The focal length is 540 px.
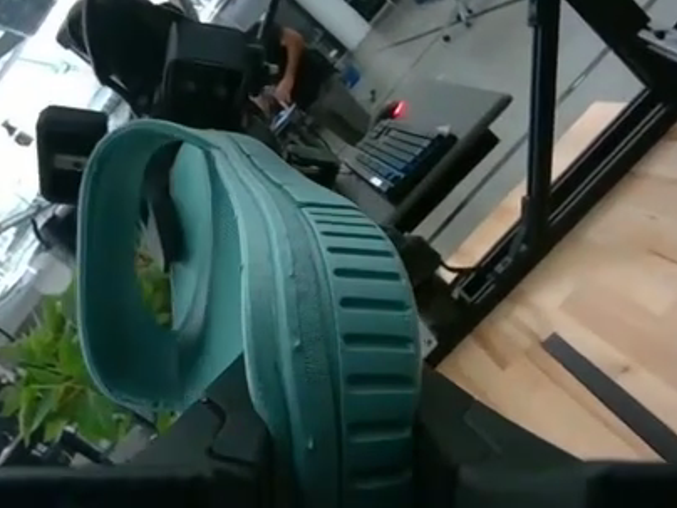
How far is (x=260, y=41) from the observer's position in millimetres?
321

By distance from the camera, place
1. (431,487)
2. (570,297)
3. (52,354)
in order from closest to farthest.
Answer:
(431,487), (52,354), (570,297)

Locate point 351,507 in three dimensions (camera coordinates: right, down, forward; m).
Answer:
(0.001, 0.033, 0.070)

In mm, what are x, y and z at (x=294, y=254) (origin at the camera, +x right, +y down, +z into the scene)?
(-7, 0, 80)

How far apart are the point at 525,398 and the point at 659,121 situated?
0.355 metres

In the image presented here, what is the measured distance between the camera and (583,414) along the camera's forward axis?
19.45 inches

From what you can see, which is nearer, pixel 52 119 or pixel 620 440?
pixel 52 119

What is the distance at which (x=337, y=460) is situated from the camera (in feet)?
0.232

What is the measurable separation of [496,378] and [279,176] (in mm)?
553

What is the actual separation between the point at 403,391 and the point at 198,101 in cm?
28.3

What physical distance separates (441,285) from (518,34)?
11.283 ft

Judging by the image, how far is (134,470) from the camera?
0.034 metres

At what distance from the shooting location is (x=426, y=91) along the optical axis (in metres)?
1.295

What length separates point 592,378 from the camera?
0.278 meters

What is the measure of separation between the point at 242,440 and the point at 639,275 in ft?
1.872

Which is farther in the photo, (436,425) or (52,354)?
(52,354)

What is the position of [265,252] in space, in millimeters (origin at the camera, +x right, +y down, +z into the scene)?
(-11, 0, 82)

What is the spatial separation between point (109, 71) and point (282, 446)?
1.116ft

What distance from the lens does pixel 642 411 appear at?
0.810 feet

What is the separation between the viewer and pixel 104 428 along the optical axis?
0.447m

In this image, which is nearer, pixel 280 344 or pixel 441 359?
pixel 280 344

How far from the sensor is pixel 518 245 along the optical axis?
26.99 inches

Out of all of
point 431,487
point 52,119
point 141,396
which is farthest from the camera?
point 52,119
